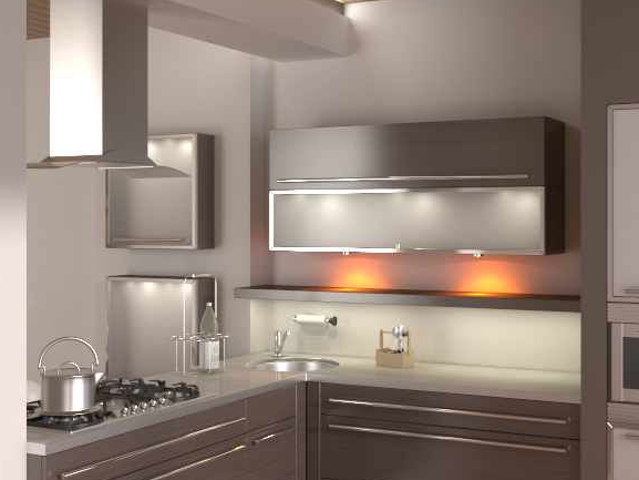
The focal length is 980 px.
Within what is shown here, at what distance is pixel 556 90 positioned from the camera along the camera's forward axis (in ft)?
14.6

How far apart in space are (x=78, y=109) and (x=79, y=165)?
0.24 m

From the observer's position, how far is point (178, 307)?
5.15 metres

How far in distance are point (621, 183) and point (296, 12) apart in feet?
5.63

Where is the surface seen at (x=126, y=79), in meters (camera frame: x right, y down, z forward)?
(-0.71, -0.59, 3.64)

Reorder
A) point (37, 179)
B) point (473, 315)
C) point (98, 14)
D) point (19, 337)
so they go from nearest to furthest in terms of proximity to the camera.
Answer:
point (19, 337)
point (98, 14)
point (473, 315)
point (37, 179)

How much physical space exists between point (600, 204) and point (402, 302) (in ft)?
3.68

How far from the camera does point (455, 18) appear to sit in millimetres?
4687

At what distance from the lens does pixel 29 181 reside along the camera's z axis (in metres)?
6.09

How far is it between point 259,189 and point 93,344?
1493 mm

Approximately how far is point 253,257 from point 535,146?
167 cm

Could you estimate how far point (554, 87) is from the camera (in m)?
4.45

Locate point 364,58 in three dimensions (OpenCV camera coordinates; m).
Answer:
(0.23, -0.92, 4.93)

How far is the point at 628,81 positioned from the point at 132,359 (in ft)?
9.78

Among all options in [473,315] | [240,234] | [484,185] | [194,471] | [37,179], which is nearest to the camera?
[194,471]

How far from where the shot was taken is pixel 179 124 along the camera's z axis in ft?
17.5

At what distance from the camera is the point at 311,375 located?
4.47m

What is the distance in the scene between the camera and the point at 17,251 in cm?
310

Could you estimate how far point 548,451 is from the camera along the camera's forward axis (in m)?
3.93

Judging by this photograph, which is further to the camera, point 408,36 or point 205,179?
point 205,179

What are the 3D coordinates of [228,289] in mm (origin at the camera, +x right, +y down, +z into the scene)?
(-473, 260, 5187)

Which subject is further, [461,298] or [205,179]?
[205,179]

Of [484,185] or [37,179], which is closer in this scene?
[484,185]
